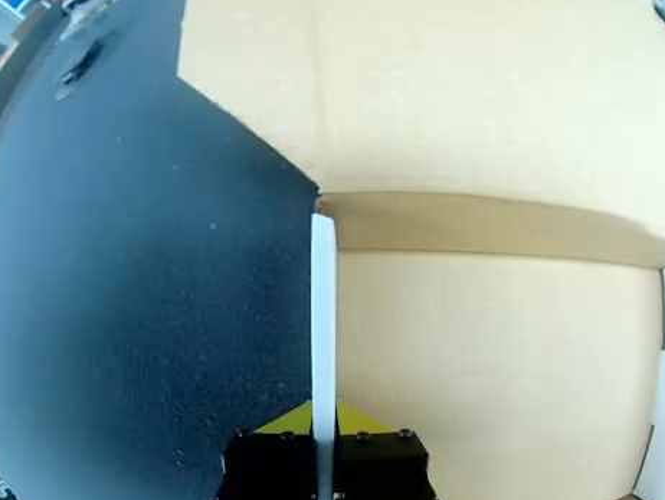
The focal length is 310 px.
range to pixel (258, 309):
11.6 cm
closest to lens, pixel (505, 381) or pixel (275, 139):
pixel (505, 381)
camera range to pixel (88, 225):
14.1 cm
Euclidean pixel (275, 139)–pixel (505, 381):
14.8 cm
